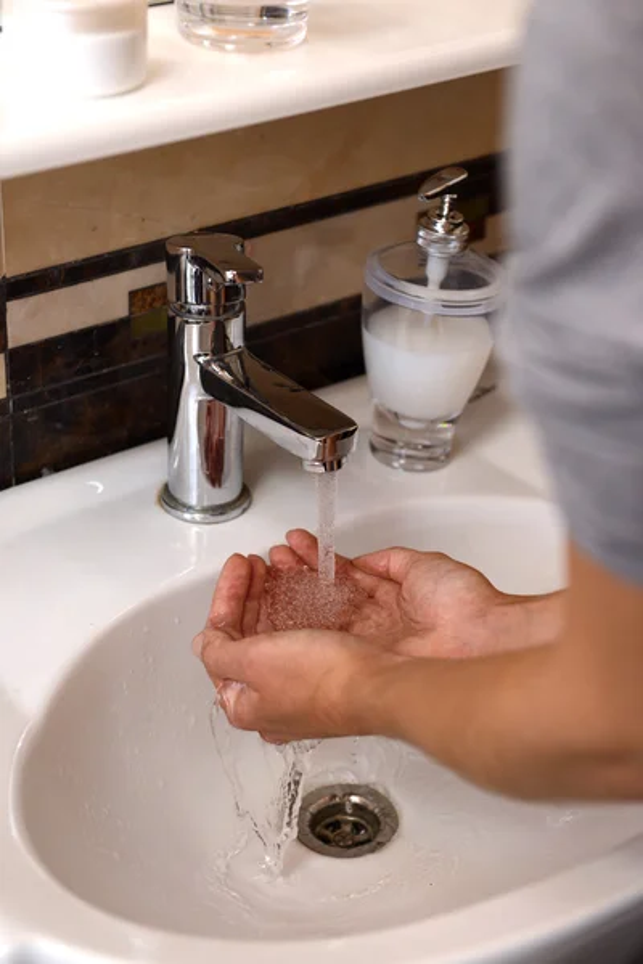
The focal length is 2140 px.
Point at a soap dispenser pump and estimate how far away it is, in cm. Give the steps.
Pixel: (426, 331)
Endpoints: (407, 469), (449, 167)
Span in pixels = sqrt((449 - 407)^2 + (469 - 167)^2) = 305 px
Real span ≈ 18.6 cm
Distance from the camera = focal length * real span / span in pixels = 2140 * 18.6 / 305 = 130.5 cm
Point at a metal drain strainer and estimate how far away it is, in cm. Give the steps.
Pixel: (346, 820)
Endpoints: (299, 821), (397, 820)
Span in pixels = sqrt((397 - 299)^2 + (821 - 820)^2) = 98 px
Real span ≈ 5.8 cm
Distance from the camera = focal length * real span / span in pixels = 2140 * 5.8 / 98 = 126.7 cm
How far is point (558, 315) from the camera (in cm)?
81.9
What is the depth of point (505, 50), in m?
1.203
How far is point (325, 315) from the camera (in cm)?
138.8
